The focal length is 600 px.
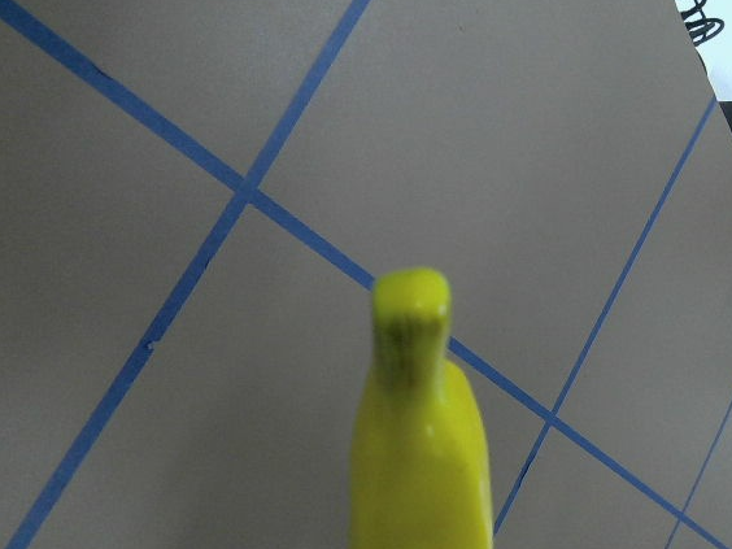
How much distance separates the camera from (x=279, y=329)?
1.269ft

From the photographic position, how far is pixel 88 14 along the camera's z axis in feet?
0.957

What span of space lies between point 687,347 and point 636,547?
0.868 ft

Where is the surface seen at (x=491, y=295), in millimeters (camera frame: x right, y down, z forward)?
(104, 17, 501)

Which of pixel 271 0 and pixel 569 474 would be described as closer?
pixel 271 0

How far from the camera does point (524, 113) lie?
1.583 ft

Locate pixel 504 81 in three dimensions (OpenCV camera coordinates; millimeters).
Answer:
(105, -148, 462)

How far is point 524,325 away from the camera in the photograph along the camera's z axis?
1.755ft

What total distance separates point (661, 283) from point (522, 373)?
232mm

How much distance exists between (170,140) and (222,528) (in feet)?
0.807

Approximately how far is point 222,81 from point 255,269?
109mm

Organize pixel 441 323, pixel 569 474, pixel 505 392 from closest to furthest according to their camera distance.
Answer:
1. pixel 441 323
2. pixel 505 392
3. pixel 569 474

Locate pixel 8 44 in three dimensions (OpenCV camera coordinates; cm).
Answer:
(-16.2, -10.4, 27.5)

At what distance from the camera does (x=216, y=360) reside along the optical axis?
36.4 cm

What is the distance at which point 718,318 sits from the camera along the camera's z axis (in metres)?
0.766

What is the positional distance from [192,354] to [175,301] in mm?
35

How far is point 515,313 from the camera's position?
524 mm

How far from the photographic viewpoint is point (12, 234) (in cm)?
29.0

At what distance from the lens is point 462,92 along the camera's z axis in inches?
17.31

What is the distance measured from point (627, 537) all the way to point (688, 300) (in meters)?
0.303

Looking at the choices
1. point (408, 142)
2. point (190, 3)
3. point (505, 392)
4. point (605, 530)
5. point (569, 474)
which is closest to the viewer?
point (190, 3)

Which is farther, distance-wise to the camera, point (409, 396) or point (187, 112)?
point (187, 112)

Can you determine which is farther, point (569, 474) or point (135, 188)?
point (569, 474)
